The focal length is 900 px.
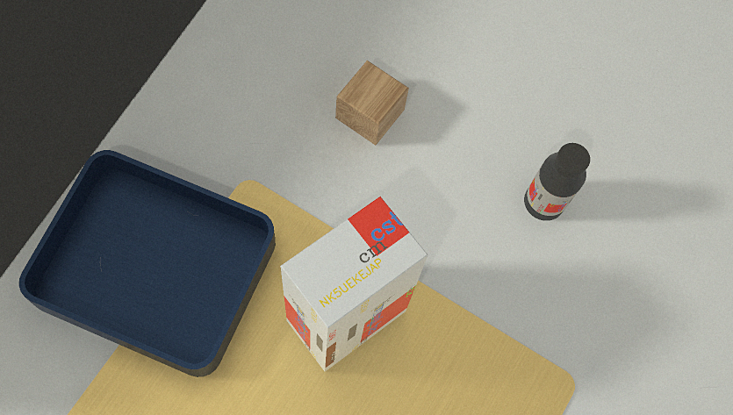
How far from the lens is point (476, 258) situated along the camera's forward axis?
0.899m

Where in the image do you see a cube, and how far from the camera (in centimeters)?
(371,102), 89.5 centimeters

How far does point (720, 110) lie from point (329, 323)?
1.772ft

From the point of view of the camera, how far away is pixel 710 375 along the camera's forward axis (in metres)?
0.870

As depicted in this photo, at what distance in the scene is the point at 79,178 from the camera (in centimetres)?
86.1

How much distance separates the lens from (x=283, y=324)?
86.2cm

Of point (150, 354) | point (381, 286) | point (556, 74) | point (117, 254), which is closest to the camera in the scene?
point (381, 286)

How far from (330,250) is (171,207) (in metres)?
0.259

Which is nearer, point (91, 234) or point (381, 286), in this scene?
point (381, 286)

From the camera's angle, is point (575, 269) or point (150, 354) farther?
point (575, 269)

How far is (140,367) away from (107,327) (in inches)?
1.95

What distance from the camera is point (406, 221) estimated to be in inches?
35.76

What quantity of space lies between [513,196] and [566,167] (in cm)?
11.5

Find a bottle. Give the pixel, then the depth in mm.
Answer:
(557, 182), 837 mm

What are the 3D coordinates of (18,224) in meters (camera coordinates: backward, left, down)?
(-1.242, 0.478, 0.023)

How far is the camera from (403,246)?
70.2 centimetres

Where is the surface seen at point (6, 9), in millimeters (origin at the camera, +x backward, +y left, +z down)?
(-974, 388, -214)

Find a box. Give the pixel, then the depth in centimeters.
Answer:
(351,282), 69.0 centimeters

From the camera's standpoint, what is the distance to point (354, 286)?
27.12 inches

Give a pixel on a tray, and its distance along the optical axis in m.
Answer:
(150,262), 0.873 m

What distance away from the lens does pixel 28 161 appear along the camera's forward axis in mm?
1181
